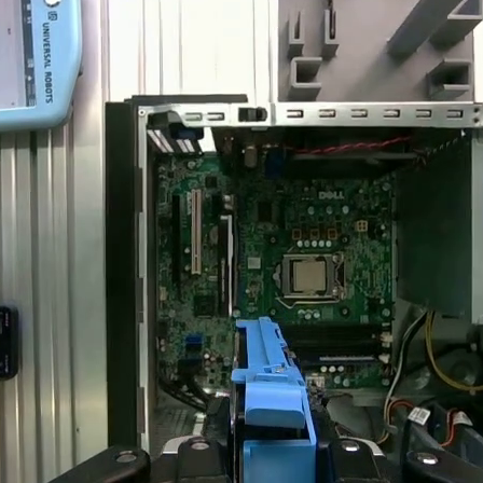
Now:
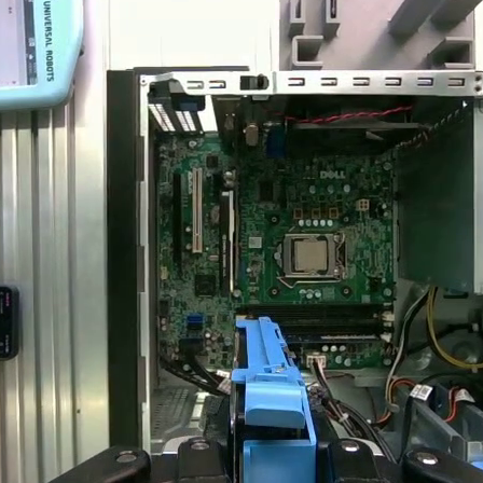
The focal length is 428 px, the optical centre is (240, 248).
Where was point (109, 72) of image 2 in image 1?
[108, 104]
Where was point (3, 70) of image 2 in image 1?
[2, 90]
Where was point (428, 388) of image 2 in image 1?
[426, 412]
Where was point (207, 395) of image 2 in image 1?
[206, 415]
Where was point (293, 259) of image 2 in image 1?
[292, 279]
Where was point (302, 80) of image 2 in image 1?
[300, 112]
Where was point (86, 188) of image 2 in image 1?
[85, 207]
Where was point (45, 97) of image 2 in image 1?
[44, 118]
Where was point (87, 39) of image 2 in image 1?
[86, 59]
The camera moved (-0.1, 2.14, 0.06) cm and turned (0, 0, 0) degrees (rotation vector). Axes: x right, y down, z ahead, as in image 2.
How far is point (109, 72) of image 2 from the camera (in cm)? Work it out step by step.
Match in image 1: (108, 104)
Lens distortion: small
Without the rotation = (108, 104) rotated by (0, 0, 0) degrees = (108, 104)
Disparity in y = 104 − 72 = 32 px
Pixels from centre = 104 − 248 = -144 px
Depth = (focal length × move down − pixels from centre × move ahead) ÷ disparity = (428 × 2.14 − (-144) × 0.06) ÷ 32 = (915.92 − (-8.64)) ÷ 32 = 924.56 ÷ 32 = 28.9 cm
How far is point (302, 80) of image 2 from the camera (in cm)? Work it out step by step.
Match in image 1: (300, 112)
Lens distortion: small
Without the rotation = (300, 112) rotated by (0, 0, 0) degrees = (300, 112)
Disparity in y = 112 − 80 = 32 px
Pixels from centre = 112 − 248 = -136 px
Depth = (focal length × move down − pixels from centre × move ahead) ÷ disparity = (428 × 2.14 − (-136) × 0.06) ÷ 32 = (915.92 − (-8.16)) ÷ 32 = 924.08 ÷ 32 = 28.9 cm
